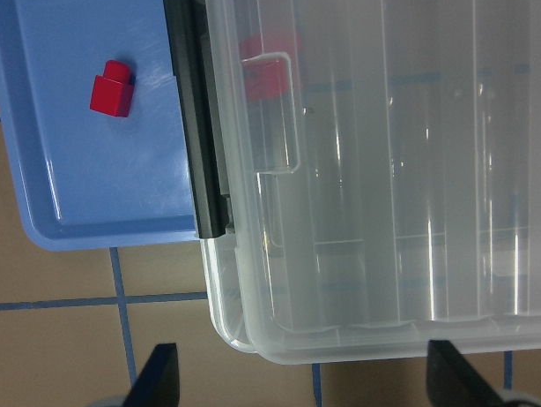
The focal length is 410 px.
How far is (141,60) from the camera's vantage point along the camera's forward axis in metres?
0.458

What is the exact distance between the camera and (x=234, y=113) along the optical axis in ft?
0.950

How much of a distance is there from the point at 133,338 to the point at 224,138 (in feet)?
1.159

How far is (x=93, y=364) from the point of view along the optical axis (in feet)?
1.761

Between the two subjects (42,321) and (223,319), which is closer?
(223,319)

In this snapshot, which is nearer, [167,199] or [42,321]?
[167,199]

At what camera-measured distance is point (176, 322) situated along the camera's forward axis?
519mm

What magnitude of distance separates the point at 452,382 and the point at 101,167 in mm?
450

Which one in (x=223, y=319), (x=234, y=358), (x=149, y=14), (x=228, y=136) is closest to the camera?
(x=228, y=136)

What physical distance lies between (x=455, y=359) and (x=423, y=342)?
0.667ft

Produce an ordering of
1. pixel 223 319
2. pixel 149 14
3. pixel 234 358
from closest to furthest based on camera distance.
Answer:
pixel 223 319 < pixel 149 14 < pixel 234 358

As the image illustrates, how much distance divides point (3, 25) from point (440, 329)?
0.529 metres

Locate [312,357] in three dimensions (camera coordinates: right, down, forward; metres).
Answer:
(0.032, 0.118, 0.315)

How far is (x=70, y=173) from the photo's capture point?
1.594 feet

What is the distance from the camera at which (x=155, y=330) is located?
0.522 m

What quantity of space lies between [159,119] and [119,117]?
0.046m

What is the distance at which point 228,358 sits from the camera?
0.525m

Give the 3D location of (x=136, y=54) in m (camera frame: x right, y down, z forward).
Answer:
(-0.150, -0.167, 0.457)

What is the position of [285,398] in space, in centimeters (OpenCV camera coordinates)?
(1.9, 25.4, 53.2)

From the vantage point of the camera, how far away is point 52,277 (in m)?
0.515

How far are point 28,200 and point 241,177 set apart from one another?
0.310 meters

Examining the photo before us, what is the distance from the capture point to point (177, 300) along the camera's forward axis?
0.513 m

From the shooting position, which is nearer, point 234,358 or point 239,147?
point 239,147
